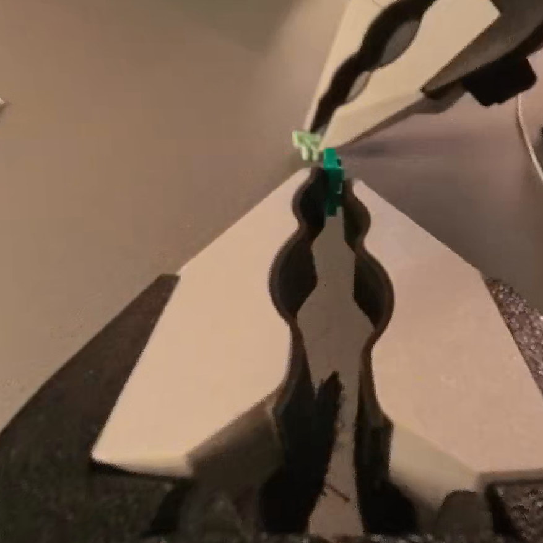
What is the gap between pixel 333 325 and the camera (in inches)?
8.28

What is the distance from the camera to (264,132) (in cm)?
25.5

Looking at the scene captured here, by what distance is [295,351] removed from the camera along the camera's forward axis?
3.22 inches

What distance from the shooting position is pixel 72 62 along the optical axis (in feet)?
0.873

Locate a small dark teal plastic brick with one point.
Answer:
(330, 178)

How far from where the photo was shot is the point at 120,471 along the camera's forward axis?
0.069 meters

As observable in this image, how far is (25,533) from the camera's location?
0.209 ft

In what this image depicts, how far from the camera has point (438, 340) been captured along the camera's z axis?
80mm

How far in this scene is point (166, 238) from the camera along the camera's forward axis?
0.223 metres
